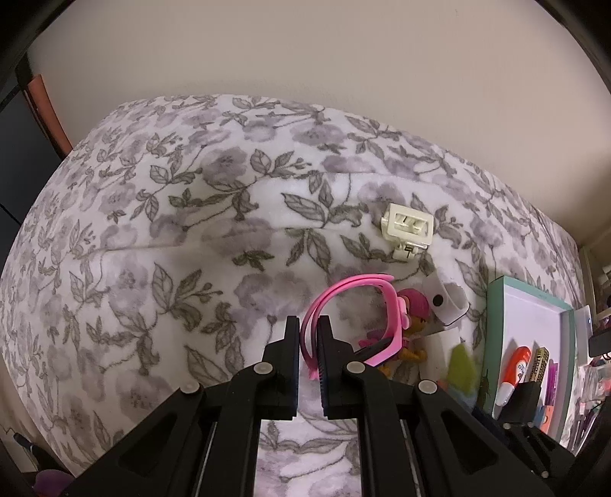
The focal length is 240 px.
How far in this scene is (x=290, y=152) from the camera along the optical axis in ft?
0.924

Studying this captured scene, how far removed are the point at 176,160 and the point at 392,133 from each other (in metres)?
0.330

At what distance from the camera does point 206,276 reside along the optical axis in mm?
209

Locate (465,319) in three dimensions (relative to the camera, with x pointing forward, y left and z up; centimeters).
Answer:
(20.3, -17.1, -6.0)

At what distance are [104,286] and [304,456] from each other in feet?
0.877

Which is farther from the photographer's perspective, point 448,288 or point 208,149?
point 208,149

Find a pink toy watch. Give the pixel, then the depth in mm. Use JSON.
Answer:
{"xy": [367, 310], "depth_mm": 204}

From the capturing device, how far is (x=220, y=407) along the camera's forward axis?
6.4cm

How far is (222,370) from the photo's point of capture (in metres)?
0.175

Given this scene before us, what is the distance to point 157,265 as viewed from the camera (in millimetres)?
206

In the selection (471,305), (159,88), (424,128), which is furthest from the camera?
(159,88)

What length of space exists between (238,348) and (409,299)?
0.148 metres

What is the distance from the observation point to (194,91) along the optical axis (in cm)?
36.6

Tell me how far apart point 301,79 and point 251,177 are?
227mm

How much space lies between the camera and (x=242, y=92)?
36.0 centimetres

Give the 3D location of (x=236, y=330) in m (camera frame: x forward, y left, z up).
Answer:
(0.191, 0.058, -0.058)

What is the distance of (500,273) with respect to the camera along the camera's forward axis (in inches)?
8.88

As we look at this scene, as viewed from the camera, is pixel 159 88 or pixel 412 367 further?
pixel 159 88
